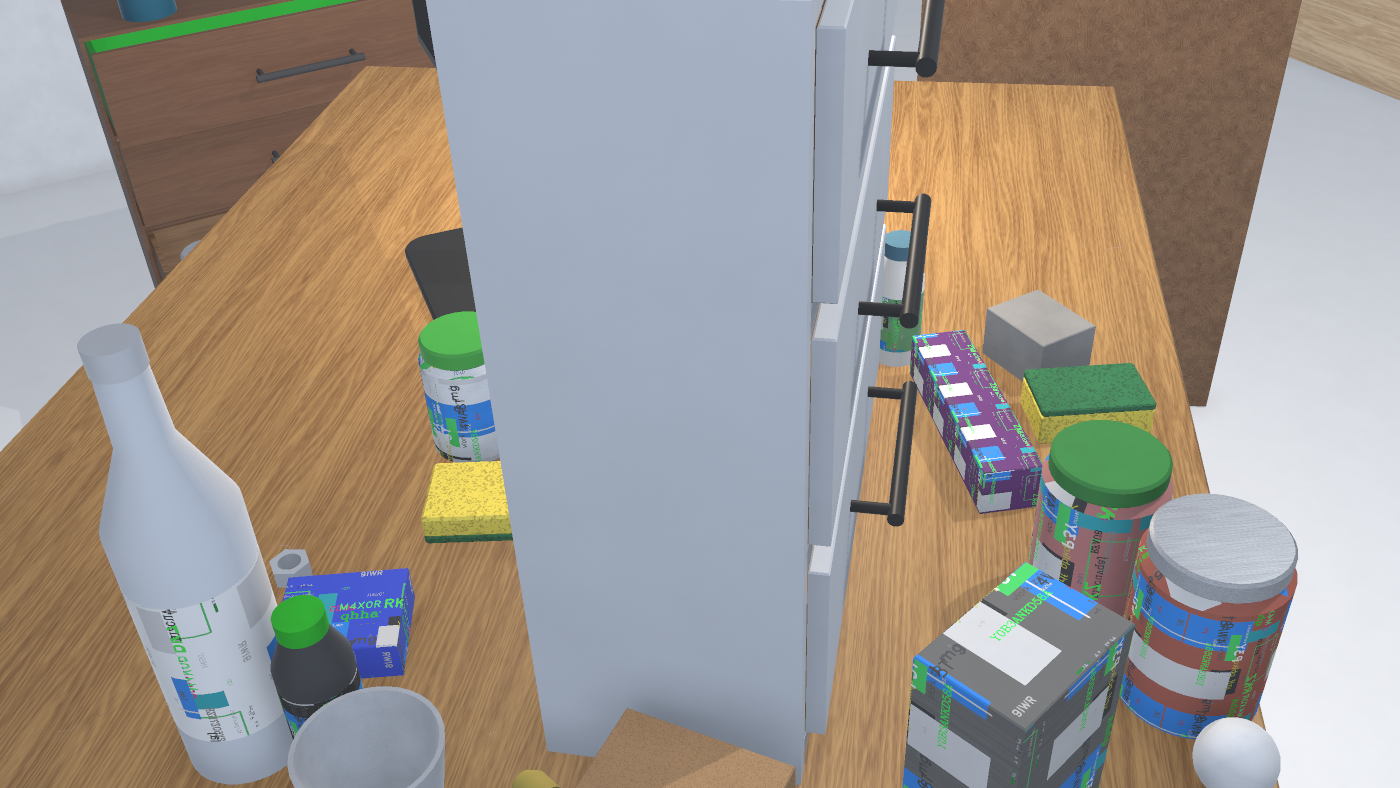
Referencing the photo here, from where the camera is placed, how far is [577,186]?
0.572 meters

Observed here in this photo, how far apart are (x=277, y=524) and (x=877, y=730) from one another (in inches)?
18.94

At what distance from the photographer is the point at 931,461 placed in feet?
3.370

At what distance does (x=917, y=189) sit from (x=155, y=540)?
0.930 metres

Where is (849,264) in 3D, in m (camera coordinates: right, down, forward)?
(0.078, -0.067, 0.680)

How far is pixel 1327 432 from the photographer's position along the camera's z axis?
2.161 metres

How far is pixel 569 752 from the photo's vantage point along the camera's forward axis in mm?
808

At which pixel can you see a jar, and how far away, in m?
[1206,611], 0.735 m

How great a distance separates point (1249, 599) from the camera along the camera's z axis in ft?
2.388

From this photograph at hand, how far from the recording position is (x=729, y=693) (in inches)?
29.44

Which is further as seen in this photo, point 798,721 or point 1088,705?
point 798,721

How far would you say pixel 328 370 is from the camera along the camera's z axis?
3.812 ft

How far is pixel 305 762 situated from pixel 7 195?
2.800 m

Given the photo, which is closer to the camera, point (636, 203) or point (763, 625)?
point (636, 203)

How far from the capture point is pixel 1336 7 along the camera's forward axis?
3276mm

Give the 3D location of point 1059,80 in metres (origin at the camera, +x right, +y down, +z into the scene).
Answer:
(0.532, -0.464, 1.935)

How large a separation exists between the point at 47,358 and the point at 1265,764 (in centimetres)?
236.0

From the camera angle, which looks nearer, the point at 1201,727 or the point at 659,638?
the point at 659,638

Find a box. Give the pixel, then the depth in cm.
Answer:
(1036,335), 108.1 cm
